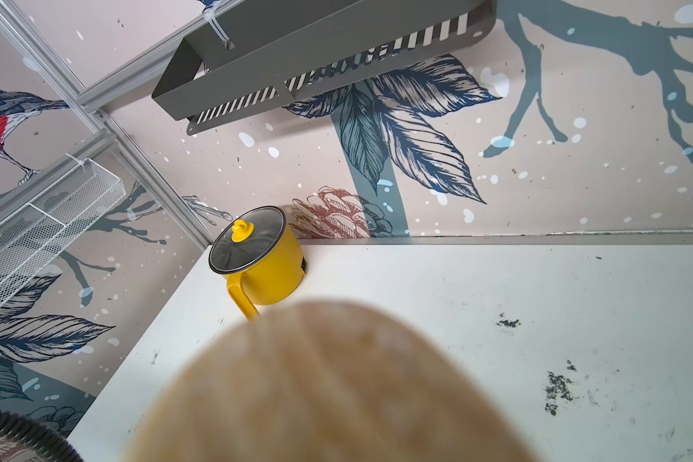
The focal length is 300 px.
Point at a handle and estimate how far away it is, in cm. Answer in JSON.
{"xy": [235, 280], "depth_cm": 52.5}
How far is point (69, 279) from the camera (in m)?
0.670
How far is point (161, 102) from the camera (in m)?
0.386
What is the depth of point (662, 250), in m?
0.395
